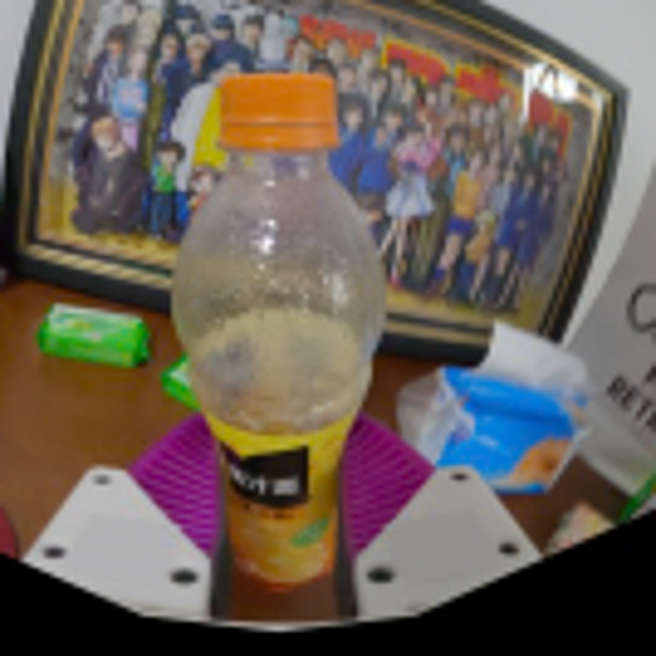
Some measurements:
How far away from the viewer does the bottle at (x=276, y=335) sit? Reply in plain English.
The bottle at (x=276, y=335) sits about 8.7 centimeters away.
Estimate the camera's range to the worktop at (x=2, y=423). Reply in plain English.
21.9 centimeters or so.
Does the camera see pixel (x=433, y=452) from a shorter distance than pixel (x=589, y=144)?
yes
Which one is more in the foreground, pixel (x=31, y=482) or pixel (x=129, y=276)? Reply in plain English.
That would be pixel (x=31, y=482).
Not the pixel distance, the real one: how far is the bottle at (x=276, y=335) from the worktop at (x=2, y=423)? Reply in plain English.
That's roughly 25.2 centimeters.
